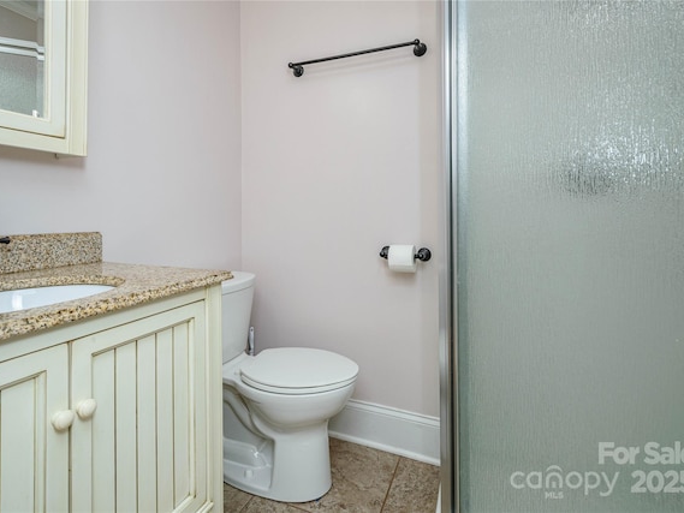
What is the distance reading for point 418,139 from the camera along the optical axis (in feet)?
5.20

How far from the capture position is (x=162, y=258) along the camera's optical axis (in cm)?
148

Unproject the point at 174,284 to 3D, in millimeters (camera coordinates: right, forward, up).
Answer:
(-374, 857, -62)

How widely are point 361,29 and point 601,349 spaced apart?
4.99 ft

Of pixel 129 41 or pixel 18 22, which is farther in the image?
pixel 129 41

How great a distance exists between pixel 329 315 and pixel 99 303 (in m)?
1.18

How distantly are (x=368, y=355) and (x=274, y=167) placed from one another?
99cm

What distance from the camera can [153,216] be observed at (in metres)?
1.45

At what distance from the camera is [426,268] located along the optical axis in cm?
160

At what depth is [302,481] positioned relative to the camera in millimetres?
1369

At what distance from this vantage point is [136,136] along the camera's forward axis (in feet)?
4.48

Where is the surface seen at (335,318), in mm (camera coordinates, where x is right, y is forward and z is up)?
(-28, 1781, -289)

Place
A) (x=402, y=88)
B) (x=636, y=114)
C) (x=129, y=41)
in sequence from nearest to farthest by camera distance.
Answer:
1. (x=636, y=114)
2. (x=129, y=41)
3. (x=402, y=88)

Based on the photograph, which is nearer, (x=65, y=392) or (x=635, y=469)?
(x=65, y=392)

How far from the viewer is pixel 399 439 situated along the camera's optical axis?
1676mm

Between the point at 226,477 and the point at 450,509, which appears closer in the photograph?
the point at 450,509

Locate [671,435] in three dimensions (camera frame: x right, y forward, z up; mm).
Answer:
(727, 858, -396)

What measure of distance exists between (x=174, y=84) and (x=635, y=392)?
1776 mm

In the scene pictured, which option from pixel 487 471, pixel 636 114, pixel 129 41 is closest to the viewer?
pixel 636 114

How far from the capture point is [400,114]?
5.29 feet

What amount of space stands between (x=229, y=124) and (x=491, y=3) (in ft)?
4.03

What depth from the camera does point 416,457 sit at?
163 cm

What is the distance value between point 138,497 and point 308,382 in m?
0.59
